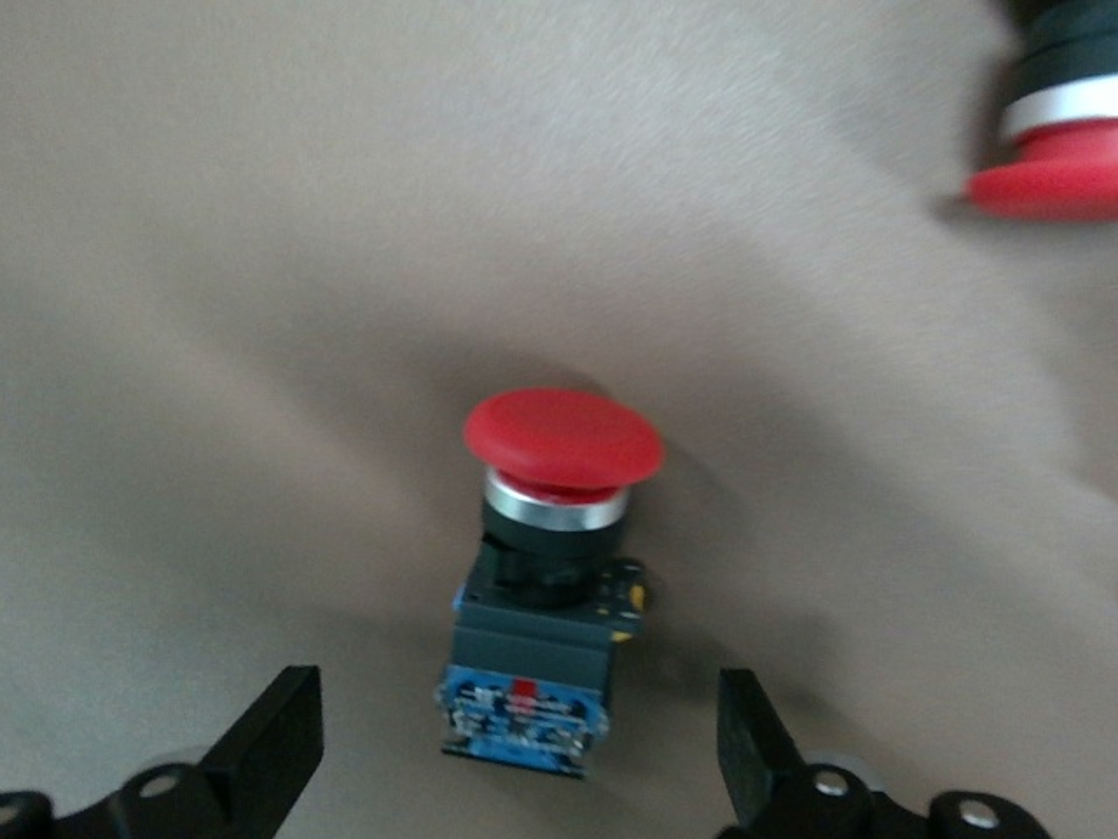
What is the length of the red button at [552, 441] at its widest or tallest, whichever is longer? Reply in plain English. I make the red button at [552, 441] about 3.8 cm.
depth from camera for the red button at [552, 441]
Reply in plain English. Approximately 12.4 cm.
